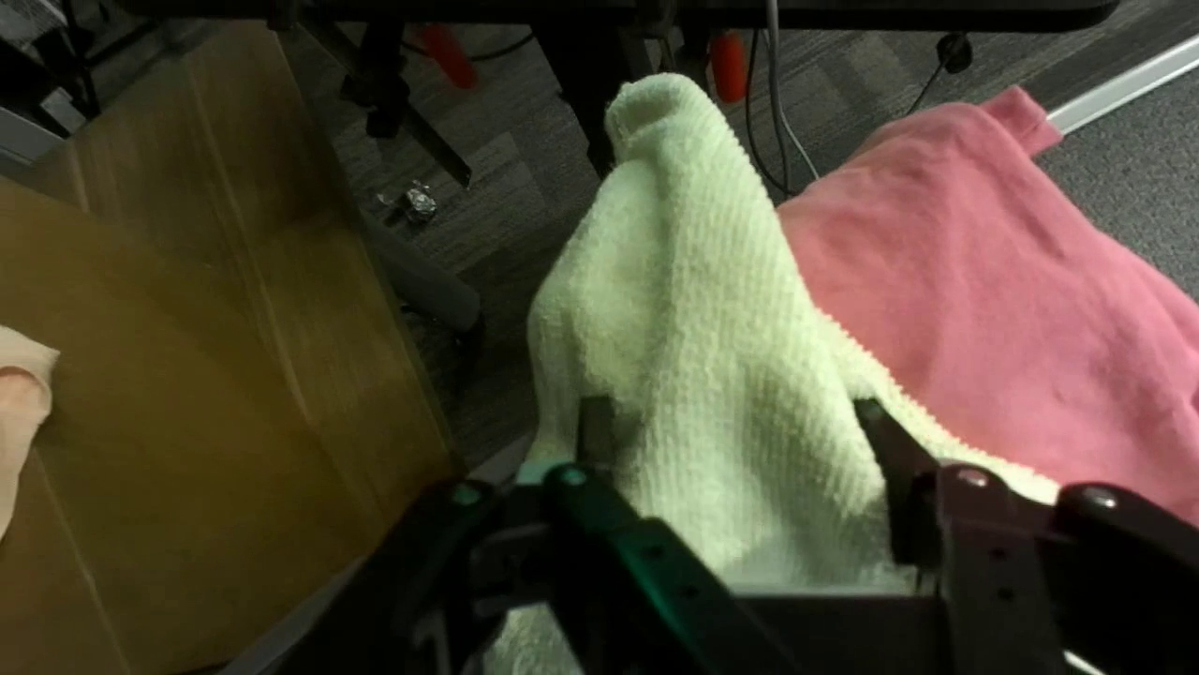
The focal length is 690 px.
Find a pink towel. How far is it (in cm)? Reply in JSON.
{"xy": [1026, 326], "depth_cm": 15.3}
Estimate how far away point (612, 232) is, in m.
0.165
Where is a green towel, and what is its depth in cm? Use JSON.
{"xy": [680, 329], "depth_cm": 14.3}
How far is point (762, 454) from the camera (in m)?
0.135
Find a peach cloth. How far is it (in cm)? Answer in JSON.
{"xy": [26, 359], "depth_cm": 35.8}
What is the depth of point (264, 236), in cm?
69.5
